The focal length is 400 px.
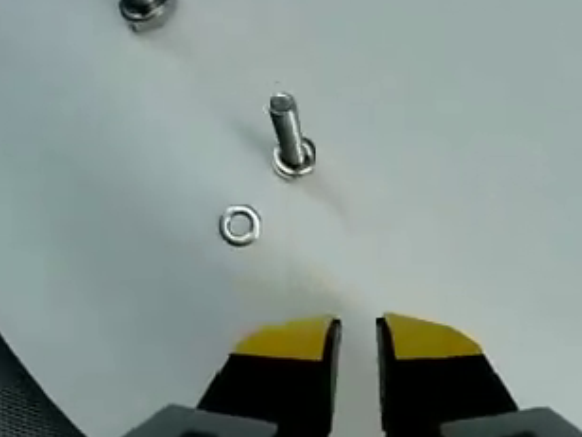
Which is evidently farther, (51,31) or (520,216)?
(51,31)

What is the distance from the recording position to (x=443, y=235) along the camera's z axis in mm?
173

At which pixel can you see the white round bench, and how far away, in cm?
(524,69), 18.6 cm

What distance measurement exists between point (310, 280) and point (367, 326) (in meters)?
0.032

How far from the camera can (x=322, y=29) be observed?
19.9 centimetres

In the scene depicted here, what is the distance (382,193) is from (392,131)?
0.104 ft

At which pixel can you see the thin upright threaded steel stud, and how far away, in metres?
(290,133), 0.143 metres

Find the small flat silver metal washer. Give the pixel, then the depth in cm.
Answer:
[240, 227], 18.2 cm

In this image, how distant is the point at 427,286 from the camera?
170 mm

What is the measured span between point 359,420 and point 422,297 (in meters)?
0.063

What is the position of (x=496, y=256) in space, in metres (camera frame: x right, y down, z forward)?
(0.094, 0.021, 0.169)

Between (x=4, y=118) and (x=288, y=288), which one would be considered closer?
(x=288, y=288)

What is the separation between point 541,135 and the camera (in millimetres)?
177

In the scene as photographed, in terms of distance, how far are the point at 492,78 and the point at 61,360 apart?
275mm

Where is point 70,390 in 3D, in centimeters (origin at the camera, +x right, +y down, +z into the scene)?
(-11.6, 9.5, 17.3)

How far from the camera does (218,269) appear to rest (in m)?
0.179

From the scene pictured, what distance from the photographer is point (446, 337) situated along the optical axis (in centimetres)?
9.3

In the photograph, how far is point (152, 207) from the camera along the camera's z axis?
0.615 feet

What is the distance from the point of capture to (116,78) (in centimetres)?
20.4

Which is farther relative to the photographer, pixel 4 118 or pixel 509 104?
pixel 4 118
